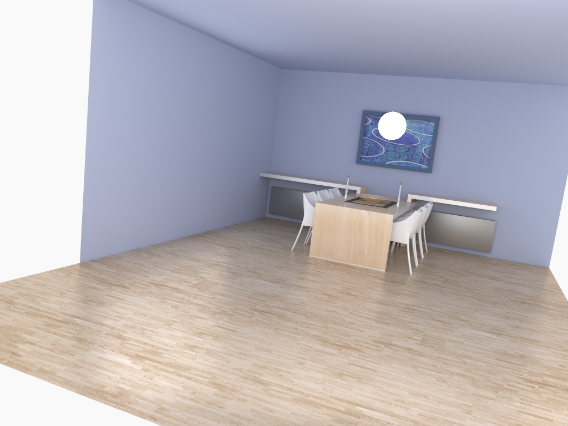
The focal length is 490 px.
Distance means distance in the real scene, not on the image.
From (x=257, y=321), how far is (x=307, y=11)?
9.59 feet

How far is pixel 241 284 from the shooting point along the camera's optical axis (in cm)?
492

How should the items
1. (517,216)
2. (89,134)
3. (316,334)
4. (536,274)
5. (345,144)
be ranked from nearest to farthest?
(316,334) < (89,134) < (536,274) < (517,216) < (345,144)

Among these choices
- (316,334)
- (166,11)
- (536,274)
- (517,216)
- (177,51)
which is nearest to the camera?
(316,334)

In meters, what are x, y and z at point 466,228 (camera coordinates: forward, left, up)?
(7.81, -2.89, -0.24)

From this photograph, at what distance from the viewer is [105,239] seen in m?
5.33

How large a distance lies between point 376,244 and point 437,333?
2003mm

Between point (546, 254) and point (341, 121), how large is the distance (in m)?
3.85

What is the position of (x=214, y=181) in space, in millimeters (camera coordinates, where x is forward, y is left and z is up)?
(7281, 1022, 464)

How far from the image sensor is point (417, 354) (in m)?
3.71

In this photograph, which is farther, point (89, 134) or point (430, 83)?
point (430, 83)

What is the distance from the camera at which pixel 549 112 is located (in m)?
7.28

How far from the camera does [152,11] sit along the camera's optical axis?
17.7 feet

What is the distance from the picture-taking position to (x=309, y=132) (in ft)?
28.7

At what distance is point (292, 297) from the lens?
4.72 m

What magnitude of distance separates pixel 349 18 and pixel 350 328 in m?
2.92

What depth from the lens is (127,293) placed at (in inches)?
169

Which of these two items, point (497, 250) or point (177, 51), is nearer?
point (177, 51)

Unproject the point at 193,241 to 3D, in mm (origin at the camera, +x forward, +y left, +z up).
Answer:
(6583, 1206, -375)

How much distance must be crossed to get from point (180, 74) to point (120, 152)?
1396 mm

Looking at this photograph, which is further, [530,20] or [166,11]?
[166,11]

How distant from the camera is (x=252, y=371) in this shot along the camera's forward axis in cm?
314

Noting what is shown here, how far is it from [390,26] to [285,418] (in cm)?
385
